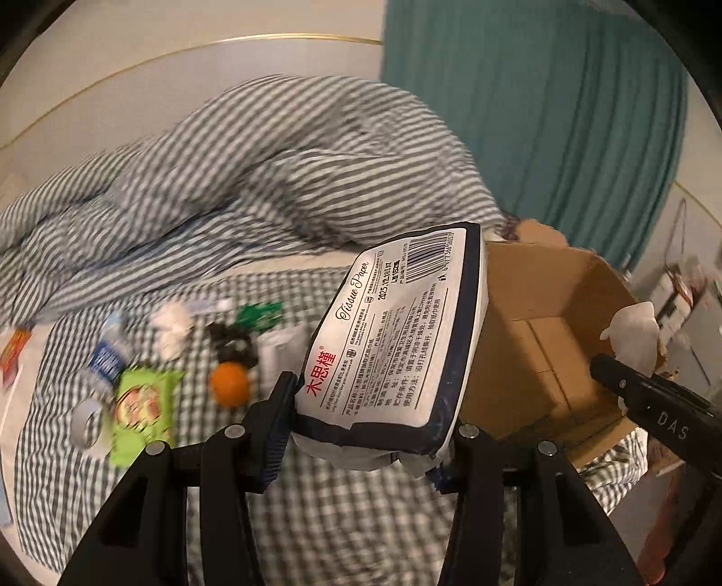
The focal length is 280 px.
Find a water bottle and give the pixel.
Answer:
[105, 360]

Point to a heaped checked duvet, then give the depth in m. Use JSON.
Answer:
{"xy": [253, 180], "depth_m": 0.410}

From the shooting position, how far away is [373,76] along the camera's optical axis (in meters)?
0.942

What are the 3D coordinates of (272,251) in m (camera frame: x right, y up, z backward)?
(-0.152, 0.110, -0.521)

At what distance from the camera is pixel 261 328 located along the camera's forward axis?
397 mm

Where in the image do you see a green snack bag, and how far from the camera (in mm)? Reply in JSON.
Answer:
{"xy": [139, 405], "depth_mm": 248}

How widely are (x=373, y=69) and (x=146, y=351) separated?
4.441 ft

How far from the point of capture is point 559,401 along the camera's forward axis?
309 millimetres

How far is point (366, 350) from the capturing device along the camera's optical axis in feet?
0.335

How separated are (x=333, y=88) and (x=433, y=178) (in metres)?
0.257

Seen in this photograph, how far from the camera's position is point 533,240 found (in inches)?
12.68

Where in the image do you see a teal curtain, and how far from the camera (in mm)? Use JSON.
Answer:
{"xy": [541, 112], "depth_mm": 1205}

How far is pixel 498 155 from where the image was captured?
1474 millimetres

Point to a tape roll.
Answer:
(88, 421)

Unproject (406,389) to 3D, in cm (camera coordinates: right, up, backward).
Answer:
(1.6, -2.4, -7.9)

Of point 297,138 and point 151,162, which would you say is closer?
point 151,162

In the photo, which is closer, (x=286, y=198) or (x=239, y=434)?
(x=239, y=434)

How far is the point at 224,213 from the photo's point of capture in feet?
1.482

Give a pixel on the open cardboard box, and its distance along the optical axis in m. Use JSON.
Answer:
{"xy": [555, 342], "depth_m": 0.382}

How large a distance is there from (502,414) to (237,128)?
49.1 centimetres

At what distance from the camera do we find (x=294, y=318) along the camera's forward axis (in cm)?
41.3

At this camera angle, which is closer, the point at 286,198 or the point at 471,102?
the point at 286,198

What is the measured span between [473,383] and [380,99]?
0.540 m
